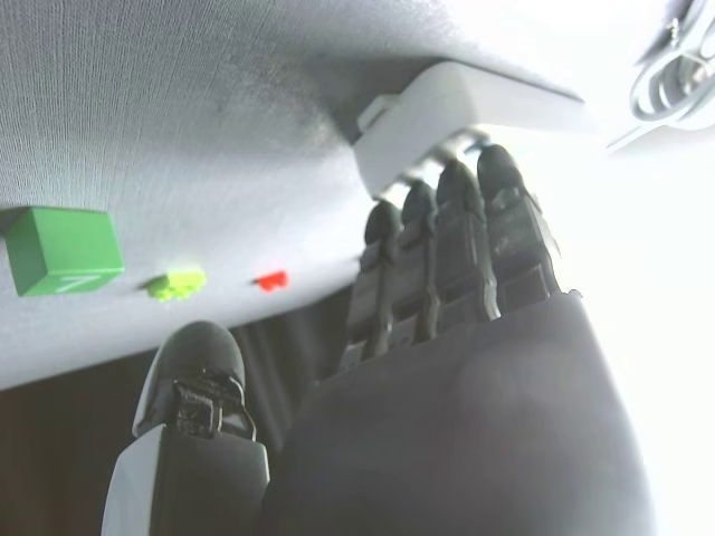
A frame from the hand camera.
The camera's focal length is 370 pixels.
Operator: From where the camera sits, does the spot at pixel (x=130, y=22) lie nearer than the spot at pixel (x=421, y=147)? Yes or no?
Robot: Yes
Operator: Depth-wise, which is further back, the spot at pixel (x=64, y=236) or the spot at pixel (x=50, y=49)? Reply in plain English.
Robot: The spot at pixel (x=64, y=236).
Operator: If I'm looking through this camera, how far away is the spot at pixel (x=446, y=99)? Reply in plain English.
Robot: The camera is 0.158 m from the spot at pixel (x=446, y=99).
